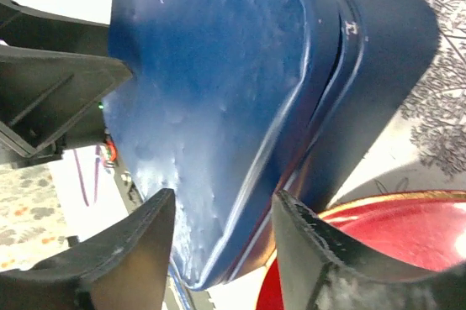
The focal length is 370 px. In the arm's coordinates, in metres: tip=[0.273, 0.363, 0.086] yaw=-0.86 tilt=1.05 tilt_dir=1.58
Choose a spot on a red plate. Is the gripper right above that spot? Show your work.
Red plate: at (433, 228)
Where the gripper would land: (239, 192)
Error right in the picture ≈ 0.050 m
Error up in the picture ≈ -0.018 m
Picture right, in the arm's axes = (cos(yaw), sin(yaw)) = (cos(-0.86), sin(-0.86)) = (0.652, -0.758)
Picture up, in the arm's axes = (-sin(yaw), cos(yaw)) = (0.758, 0.652)
Move = error right * picture right + error up * picture up = 0.050 * (0.652, -0.758) + (-0.018) * (0.758, 0.652) = (0.019, -0.050) m
New position = tip + move = (0.273, 0.363) + (0.019, -0.050) = (0.292, 0.313) m
Distance to move = sqrt(0.019^2 + (-0.050)^2) = 0.053 m
Lined up (within 0.02 m)? 0.053 >= 0.02, so no
